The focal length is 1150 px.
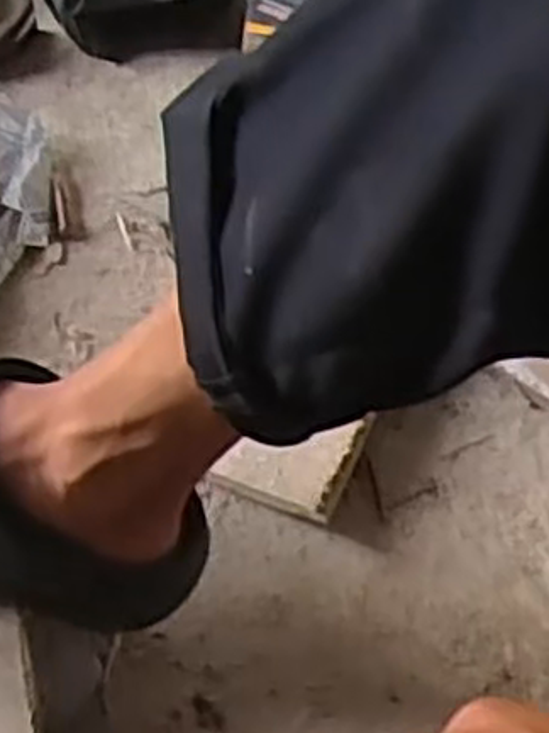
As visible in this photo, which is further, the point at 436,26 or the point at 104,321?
the point at 104,321

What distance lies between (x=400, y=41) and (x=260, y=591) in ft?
1.43

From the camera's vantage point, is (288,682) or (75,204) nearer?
(288,682)

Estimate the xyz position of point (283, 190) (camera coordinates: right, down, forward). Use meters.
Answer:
(0.003, -0.065, 0.418)

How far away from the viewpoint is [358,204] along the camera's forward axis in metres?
0.39

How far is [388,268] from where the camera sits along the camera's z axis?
38.8 centimetres

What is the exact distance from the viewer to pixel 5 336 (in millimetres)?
796

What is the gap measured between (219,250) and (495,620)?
14.15 inches

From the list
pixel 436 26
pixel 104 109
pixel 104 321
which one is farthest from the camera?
pixel 104 109

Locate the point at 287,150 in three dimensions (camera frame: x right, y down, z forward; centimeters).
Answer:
(0.5, -8.0, 41.6)

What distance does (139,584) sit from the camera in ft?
2.00

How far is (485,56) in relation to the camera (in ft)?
1.08

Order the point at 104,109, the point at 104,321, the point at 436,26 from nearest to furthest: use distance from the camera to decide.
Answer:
1. the point at 436,26
2. the point at 104,321
3. the point at 104,109

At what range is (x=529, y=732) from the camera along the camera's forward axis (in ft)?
0.93

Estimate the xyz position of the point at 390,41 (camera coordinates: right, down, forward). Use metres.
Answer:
(0.038, -0.105, 0.363)

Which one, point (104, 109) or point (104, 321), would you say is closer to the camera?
point (104, 321)

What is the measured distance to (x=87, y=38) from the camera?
3.119 ft

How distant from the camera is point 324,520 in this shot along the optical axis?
72.3 cm

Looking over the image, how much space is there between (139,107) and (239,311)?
525 millimetres

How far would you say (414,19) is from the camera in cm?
35.3

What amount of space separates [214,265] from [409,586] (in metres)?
0.34

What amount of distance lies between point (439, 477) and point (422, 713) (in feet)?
0.52

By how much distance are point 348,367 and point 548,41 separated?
0.17m
